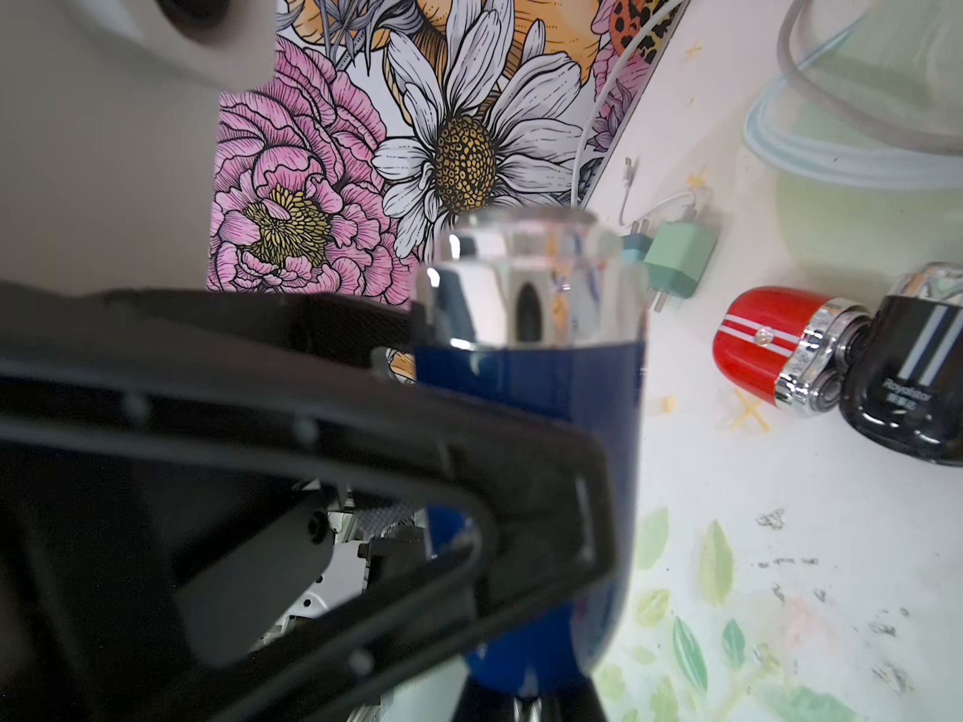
1. From this photo, how wide is the green charger at x=683, y=242, in meters? A rough figure will do. Just the number.
0.04
2. Which one is closer to the lens, the green charger at x=683, y=242 or the red shaver at x=791, y=334, in this image?
red shaver
3. What's the end-to-end length of the green charger at x=683, y=242, in meters? A rough figure will do. Just the number.
0.07
